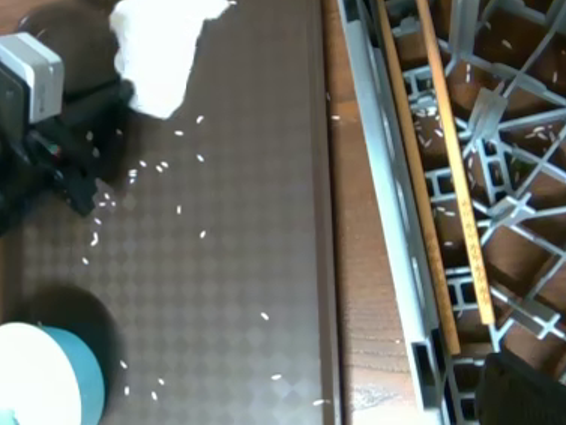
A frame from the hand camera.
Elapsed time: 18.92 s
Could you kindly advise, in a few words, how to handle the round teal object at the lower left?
Grip gently and keep it upright.
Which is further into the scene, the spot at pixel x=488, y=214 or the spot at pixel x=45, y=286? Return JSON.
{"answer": "spot at pixel x=45, y=286"}
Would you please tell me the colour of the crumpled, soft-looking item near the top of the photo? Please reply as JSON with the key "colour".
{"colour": "white"}
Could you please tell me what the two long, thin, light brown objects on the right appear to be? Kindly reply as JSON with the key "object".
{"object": "chopsticks"}
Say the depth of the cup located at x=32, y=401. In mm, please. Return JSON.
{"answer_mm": 391}
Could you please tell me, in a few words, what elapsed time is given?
18.92 s
